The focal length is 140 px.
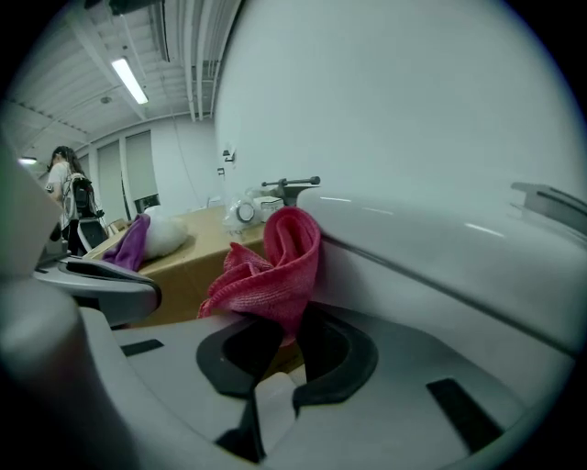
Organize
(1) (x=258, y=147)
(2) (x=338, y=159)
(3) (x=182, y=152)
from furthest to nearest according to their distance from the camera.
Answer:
(3) (x=182, y=152)
(1) (x=258, y=147)
(2) (x=338, y=159)

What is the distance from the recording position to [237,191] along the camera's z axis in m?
1.383

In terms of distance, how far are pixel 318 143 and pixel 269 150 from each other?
0.328 m

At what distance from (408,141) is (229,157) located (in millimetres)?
1524

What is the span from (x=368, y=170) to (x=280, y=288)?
277mm

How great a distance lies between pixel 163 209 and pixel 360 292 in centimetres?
394.0

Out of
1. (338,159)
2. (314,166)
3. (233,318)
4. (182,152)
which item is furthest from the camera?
(182,152)

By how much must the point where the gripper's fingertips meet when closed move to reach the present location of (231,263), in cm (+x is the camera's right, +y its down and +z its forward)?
(-4.7, -2.4, 0.9)

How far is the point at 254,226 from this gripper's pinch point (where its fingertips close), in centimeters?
22.2

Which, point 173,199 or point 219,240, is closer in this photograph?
point 219,240

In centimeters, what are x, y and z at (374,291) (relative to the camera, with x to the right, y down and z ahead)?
(4.3, 3.2, 6.3)

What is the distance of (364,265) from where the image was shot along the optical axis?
0.066 metres

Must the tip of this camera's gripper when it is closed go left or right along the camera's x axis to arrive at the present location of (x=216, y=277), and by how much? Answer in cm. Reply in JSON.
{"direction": "left", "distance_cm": 10.8}

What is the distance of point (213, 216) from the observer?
46.8cm

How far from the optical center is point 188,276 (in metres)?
0.166

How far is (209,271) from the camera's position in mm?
183

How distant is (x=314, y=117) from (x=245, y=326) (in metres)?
0.444

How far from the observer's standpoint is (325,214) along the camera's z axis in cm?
7.9

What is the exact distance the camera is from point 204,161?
266.6 centimetres

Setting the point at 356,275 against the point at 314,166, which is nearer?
the point at 356,275

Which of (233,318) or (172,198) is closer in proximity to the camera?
(233,318)

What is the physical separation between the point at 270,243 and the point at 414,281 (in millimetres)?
91

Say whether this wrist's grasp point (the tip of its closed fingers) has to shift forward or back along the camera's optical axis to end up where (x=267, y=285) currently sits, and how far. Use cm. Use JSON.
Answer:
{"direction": "back", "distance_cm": 3.2}

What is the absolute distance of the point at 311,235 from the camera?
3.99 inches

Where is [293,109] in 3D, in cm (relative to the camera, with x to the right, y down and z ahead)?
(0.3, -39.8, 36.7)

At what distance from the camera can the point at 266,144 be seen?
582 mm

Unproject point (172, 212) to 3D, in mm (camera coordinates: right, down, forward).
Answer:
(-2784, -444, 2632)
